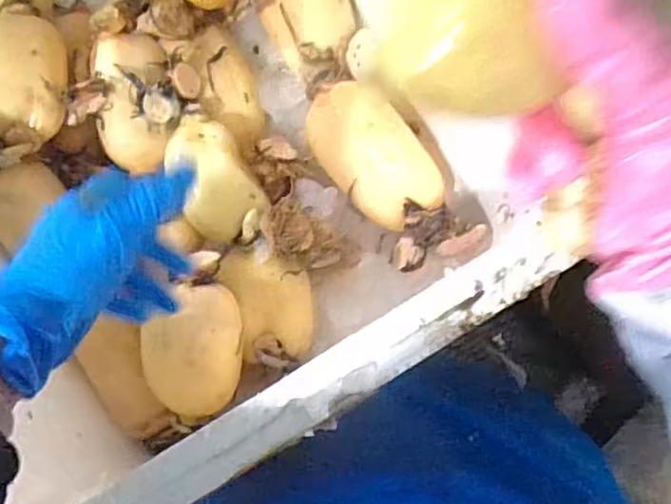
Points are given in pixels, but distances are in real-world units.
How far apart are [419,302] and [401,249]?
9.55 inches

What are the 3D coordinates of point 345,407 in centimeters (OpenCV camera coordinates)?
(0.5, 8.2, 32.7)

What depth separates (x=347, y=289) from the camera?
58.5cm

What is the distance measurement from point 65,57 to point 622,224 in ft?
1.62

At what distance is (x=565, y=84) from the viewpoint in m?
0.20

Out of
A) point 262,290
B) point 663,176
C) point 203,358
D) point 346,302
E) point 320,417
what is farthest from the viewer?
point 346,302

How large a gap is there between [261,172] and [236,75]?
9.9 centimetres

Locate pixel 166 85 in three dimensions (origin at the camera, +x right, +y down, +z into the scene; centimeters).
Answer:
(-14.5, -14.3, 52.9)

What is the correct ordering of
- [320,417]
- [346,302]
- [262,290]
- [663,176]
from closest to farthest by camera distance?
1. [663,176]
2. [320,417]
3. [262,290]
4. [346,302]

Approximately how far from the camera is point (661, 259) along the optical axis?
0.24 m

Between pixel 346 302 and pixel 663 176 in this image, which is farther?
pixel 346 302

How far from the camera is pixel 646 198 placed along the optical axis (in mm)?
230

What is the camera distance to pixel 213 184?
0.53 meters

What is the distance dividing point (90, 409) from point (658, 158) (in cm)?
46.7

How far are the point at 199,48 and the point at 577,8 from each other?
451 millimetres

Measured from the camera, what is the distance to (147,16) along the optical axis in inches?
21.83

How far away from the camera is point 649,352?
25.8cm

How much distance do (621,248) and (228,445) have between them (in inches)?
8.50

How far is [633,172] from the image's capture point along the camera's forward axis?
0.23m

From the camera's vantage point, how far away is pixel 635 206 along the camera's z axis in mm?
234

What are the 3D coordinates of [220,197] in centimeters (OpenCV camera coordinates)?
(-9.9, -4.7, 53.1)

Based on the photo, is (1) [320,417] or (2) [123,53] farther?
(2) [123,53]

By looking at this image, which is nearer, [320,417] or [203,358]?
[320,417]
